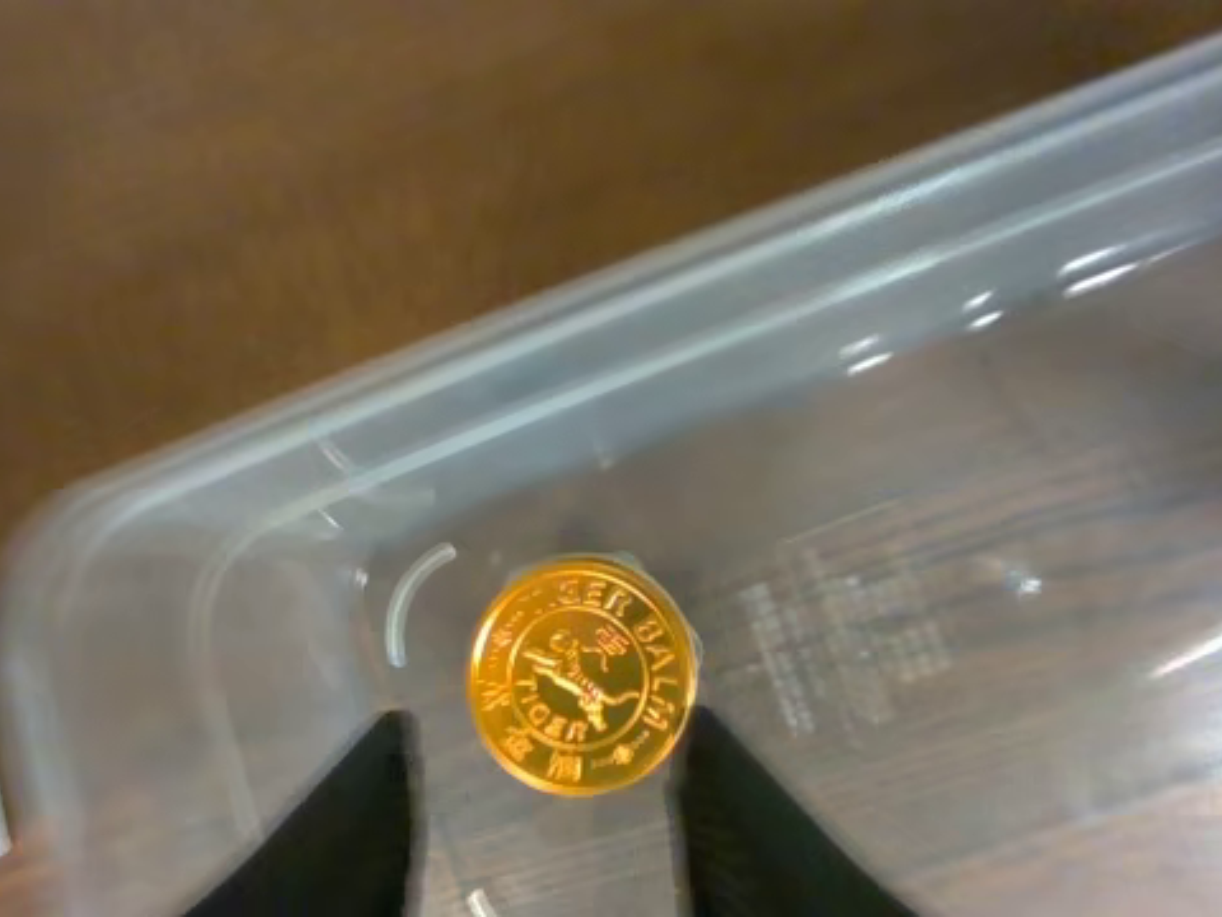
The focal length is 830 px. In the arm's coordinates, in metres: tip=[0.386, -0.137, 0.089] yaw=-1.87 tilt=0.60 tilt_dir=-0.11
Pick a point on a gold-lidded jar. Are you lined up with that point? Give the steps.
Gold-lidded jar: pixel (584, 666)
Spot straight below the gripper: (577, 703)
Offset right in the picture ≈ 0.001 m
Offset up in the picture ≈ 0.006 m
Picture right, in the arm's axes = (cos(yaw), sin(yaw)) = (cos(-1.87), sin(-1.87)) = (-0.295, -0.956)
Picture up, in the arm's axes = (-sin(yaw), cos(yaw)) = (0.956, -0.295)
Move = offset right × picture right + offset up × picture up = 0.001 × (-0.295, -0.956) + 0.006 × (0.956, -0.295) = (0.005, -0.003) m
Goal = tip + move = (0.386, -0.137) + (0.005, -0.003) = (0.391, -0.140) m
Length of the move = √(0.005² + (-0.003)²) = 0.006 m
Lined up (within 0.02 m)? 0.006 < 0.02, so yes
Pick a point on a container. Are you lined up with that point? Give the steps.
Container: pixel (950, 416)
Spot straight below the gripper: (577, 703)
Offset right in the picture ≈ 0.083 m
Offset up in the picture ≈ 0.058 m
Picture right, in the arm's axes = (cos(yaw), sin(yaw)) = (cos(-1.87), sin(-1.87)) = (-0.295, -0.956)
Picture up, in the arm's axes = (-sin(yaw), cos(yaw)) = (0.956, -0.295)
Move = offset right × picture right + offset up × picture up = 0.083 × (-0.295, -0.956) + 0.058 × (0.956, -0.295) = (0.031, -0.096) m
Goal = tip + move = (0.386, -0.137) + (0.031, -0.096) = (0.417, -0.233) m
Length of the move = √(0.031² + (-0.096)²) = 0.101 m
Lined up (within 0.02 m)? 0.101 ≥ 0.02, so no
